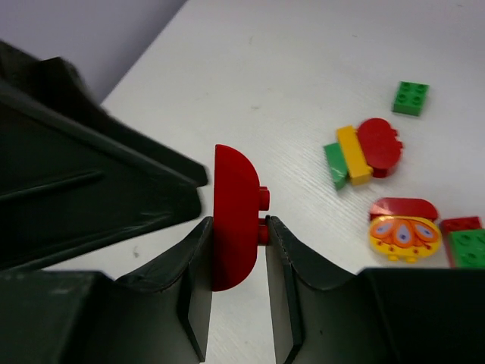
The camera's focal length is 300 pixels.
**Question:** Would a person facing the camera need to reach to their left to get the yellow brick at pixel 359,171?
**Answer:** yes

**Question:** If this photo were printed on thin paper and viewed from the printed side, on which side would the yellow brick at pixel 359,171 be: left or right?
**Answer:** right

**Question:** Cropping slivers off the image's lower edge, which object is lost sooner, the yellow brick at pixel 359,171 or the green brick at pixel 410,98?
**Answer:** the yellow brick

